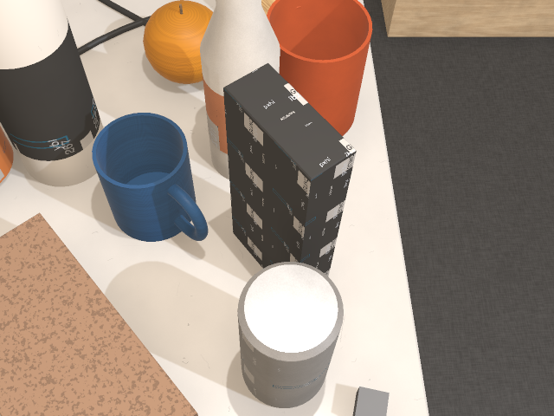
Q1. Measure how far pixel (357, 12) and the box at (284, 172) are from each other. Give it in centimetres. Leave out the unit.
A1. 23.3

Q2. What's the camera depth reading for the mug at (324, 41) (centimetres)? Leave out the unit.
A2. 61.2

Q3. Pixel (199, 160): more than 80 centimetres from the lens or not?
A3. no

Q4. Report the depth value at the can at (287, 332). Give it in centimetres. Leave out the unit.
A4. 39.0

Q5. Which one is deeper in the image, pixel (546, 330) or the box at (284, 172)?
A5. pixel (546, 330)

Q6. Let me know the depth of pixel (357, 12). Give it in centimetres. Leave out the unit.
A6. 56.0

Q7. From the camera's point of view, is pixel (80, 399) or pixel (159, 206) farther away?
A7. pixel (159, 206)

